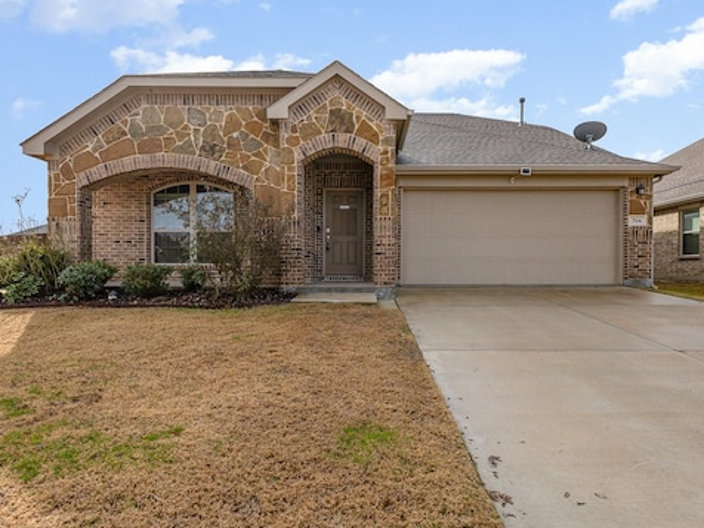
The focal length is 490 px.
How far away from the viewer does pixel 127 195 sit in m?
11.4

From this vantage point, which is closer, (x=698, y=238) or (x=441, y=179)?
(x=441, y=179)

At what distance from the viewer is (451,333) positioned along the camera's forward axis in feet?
21.4

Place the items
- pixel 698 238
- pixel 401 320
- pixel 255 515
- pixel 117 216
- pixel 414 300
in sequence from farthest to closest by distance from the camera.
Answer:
pixel 698 238 > pixel 117 216 > pixel 414 300 > pixel 401 320 > pixel 255 515

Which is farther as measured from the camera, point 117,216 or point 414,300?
point 117,216

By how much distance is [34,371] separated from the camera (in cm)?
497

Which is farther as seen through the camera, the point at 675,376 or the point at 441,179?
the point at 441,179

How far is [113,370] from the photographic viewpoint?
495cm

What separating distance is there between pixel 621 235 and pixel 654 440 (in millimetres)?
9707

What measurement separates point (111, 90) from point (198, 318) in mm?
5538

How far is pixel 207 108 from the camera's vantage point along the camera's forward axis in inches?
405

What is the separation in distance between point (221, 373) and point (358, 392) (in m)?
1.46

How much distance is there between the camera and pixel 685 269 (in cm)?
1565

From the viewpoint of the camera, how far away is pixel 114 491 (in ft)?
8.77

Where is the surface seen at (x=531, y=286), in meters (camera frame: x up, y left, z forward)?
(-0.53, -4.35, 11.80)

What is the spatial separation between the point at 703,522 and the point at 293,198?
8280 mm

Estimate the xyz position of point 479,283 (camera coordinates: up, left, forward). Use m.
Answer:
(-0.46, -3.09, 11.83)

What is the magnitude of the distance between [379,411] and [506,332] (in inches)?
135

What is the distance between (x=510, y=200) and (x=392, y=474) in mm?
10170

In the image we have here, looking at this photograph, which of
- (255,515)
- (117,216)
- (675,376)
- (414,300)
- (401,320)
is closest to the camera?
(255,515)

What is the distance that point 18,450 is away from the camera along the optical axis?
3.19 metres

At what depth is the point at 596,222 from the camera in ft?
39.0

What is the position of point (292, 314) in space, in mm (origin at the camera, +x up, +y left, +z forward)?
(-786, 931, 7748)
